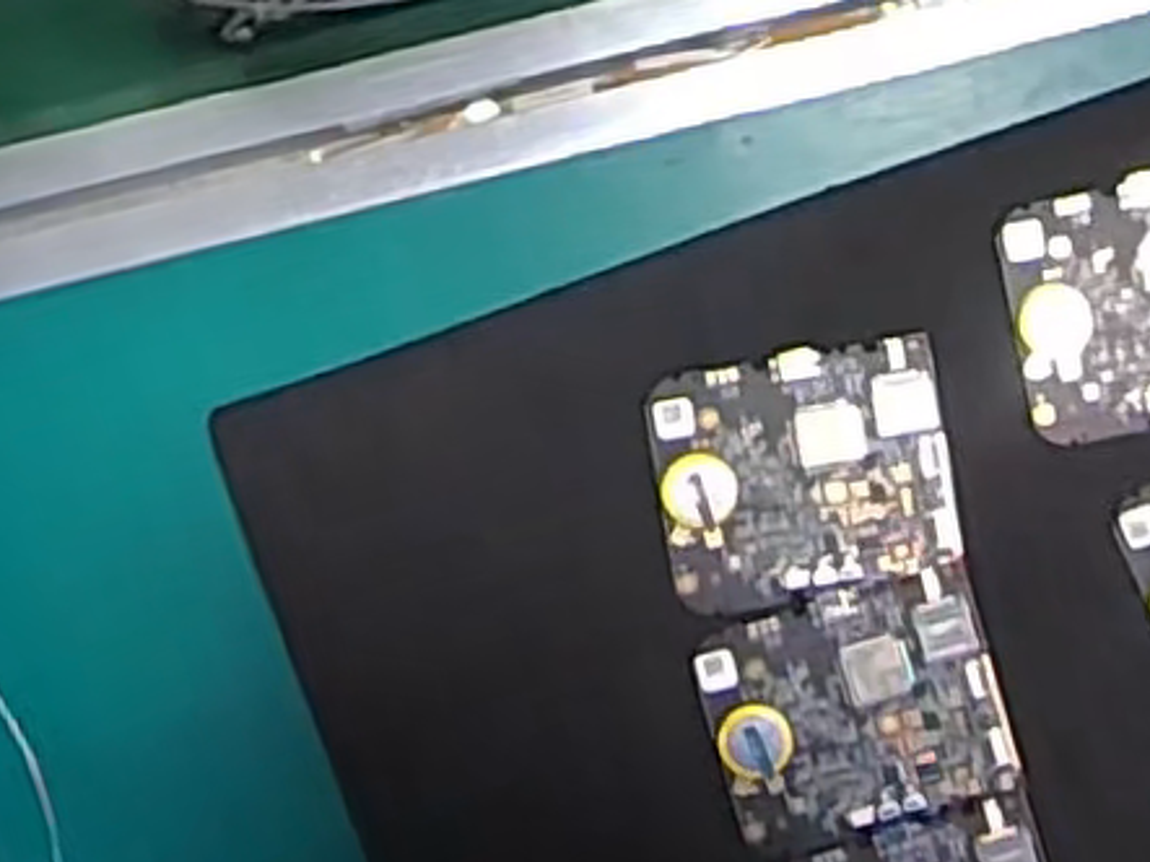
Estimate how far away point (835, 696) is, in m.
0.423
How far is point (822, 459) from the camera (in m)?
0.418
